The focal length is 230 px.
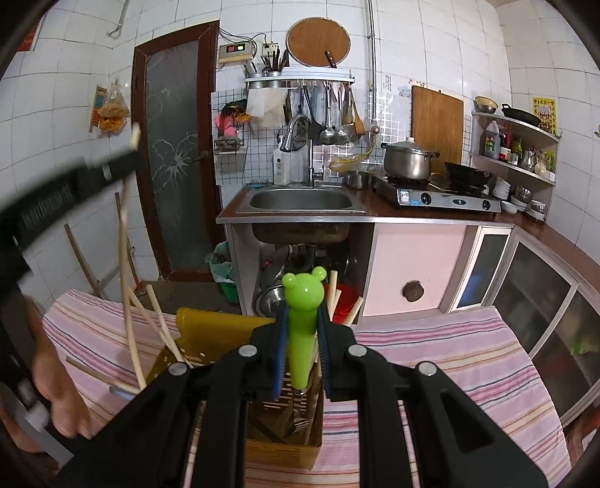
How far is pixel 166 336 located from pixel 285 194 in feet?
3.203

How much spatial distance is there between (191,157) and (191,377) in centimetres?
149.2

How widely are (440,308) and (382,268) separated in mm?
570

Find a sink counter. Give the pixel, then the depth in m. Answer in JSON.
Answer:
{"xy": [300, 202], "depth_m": 0.979}

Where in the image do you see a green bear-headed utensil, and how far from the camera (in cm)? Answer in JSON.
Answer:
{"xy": [303, 292], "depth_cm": 10.8}

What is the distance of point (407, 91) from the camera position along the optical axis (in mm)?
1074

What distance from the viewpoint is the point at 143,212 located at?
140.8 centimetres

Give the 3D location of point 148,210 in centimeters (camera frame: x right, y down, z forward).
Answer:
(-111.2, -26.2, 140.8)

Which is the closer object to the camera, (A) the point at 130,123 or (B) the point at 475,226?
(B) the point at 475,226

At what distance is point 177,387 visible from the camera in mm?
56

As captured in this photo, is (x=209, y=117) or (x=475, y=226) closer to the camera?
(x=475, y=226)

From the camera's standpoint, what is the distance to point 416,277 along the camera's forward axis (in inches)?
42.26

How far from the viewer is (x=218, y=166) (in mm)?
1283

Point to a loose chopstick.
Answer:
(86, 370)

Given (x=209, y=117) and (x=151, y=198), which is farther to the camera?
(x=151, y=198)

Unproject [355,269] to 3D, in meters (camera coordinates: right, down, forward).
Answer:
(0.271, 0.113, 1.114)

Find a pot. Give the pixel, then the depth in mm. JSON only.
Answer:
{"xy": [409, 162], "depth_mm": 912}

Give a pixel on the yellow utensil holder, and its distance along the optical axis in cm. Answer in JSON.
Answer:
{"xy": [209, 326], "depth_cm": 16.8}

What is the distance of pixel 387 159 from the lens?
0.995 meters

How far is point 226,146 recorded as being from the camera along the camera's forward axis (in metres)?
1.068

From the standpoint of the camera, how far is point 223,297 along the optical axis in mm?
1529

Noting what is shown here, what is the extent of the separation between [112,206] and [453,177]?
2261mm
